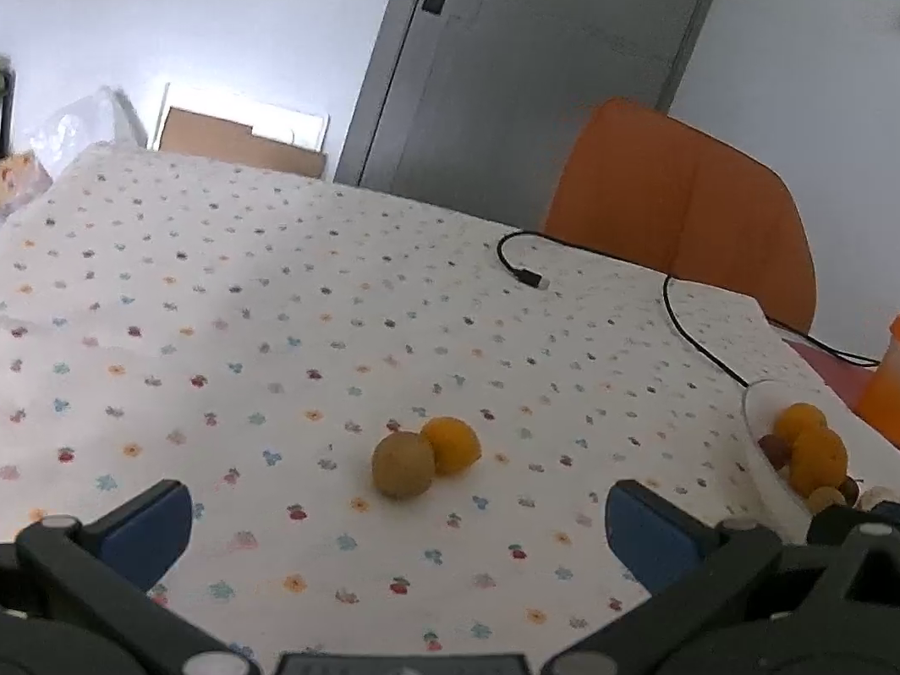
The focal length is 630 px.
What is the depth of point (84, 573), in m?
0.075
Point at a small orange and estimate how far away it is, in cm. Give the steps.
Position in the image: (452, 441)
Edges: (441, 417), (463, 470)
Span in the image = √((463 - 441)² + (470 - 417)²) = 57 px
True span ≈ 2.4 cm
Distance from the camera = focal length × true span / span in the image = 630 × 2.4 / 57 = 26.5 cm
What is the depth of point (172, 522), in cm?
12.1
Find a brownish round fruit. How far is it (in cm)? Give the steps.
Position in the image: (401, 463)
Edges: (403, 431), (403, 499)
Span in the image = 499 - 431 = 68 px
True span ≈ 2.6 cm
Distance from the camera = focal length × true span / span in the image = 630 × 2.6 / 68 = 24.1 cm
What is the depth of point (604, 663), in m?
0.060
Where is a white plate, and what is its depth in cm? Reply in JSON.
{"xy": [875, 463], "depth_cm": 36.0}
